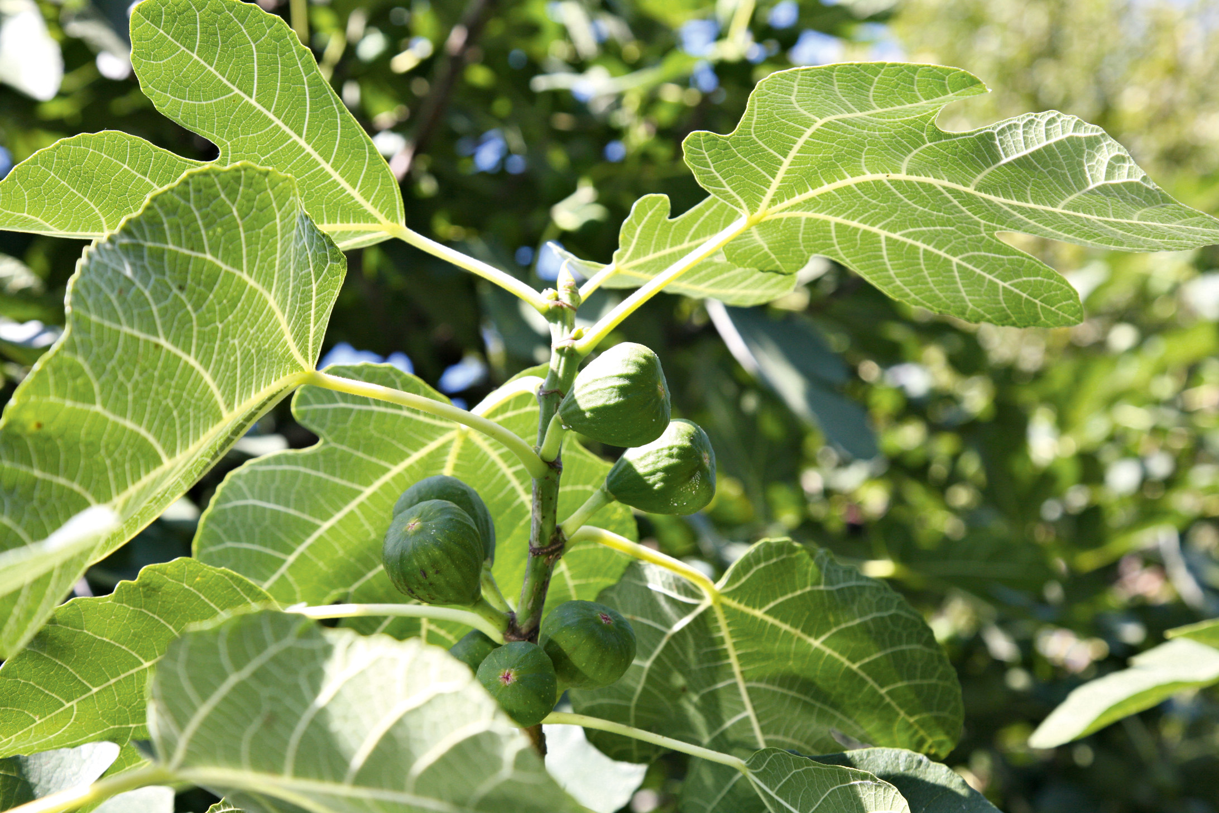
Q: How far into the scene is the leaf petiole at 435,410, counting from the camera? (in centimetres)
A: around 38.4 centimetres
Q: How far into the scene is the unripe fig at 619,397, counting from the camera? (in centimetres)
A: around 35.6 centimetres
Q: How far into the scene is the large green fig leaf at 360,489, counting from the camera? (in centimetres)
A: around 46.0 centimetres
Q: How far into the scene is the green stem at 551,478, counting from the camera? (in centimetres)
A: around 38.3 centimetres
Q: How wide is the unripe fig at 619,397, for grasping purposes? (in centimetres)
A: around 3.3 centimetres
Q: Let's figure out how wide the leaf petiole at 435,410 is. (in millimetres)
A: around 4 millimetres
